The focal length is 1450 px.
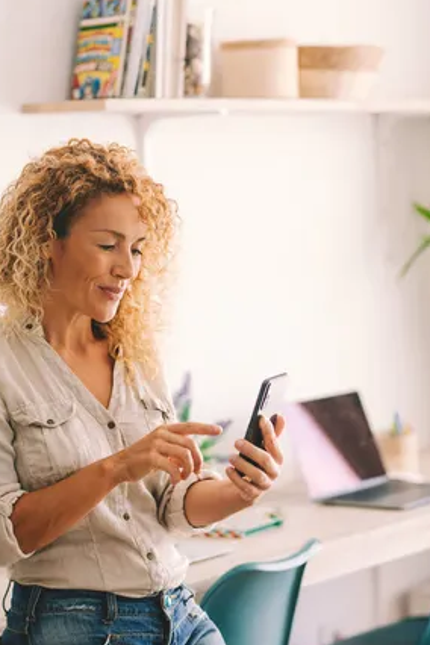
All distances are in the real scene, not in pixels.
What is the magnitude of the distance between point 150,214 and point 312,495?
3.96 feet

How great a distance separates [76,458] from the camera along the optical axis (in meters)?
1.89

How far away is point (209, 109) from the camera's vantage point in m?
2.80

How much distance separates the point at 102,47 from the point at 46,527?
3.94 feet

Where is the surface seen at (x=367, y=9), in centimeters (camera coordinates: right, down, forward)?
(37, -77, 356)

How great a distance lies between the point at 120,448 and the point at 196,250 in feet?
3.91

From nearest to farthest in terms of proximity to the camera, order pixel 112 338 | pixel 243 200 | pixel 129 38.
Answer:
pixel 112 338 < pixel 129 38 < pixel 243 200

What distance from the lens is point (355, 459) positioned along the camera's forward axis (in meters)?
3.20

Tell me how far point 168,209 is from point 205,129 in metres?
1.09

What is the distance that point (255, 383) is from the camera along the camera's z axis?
3.27 metres

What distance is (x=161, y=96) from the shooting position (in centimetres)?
274

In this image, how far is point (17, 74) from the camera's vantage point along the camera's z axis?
2687 millimetres

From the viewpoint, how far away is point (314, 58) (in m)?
3.07

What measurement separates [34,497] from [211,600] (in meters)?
0.39

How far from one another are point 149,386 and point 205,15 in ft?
3.56

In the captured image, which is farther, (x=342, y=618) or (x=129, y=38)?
(x=342, y=618)

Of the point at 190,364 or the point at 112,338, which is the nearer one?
the point at 112,338

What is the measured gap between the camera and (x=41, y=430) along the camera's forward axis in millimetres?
1878

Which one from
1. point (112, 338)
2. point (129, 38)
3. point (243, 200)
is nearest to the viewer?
point (112, 338)

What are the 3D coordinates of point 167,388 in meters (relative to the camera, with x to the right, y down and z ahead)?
(-0.07, 0.09, 2.09)

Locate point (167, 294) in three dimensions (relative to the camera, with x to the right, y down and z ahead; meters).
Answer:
(-0.07, -0.04, 2.17)

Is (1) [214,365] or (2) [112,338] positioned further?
(1) [214,365]

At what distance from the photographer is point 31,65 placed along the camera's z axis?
2714mm
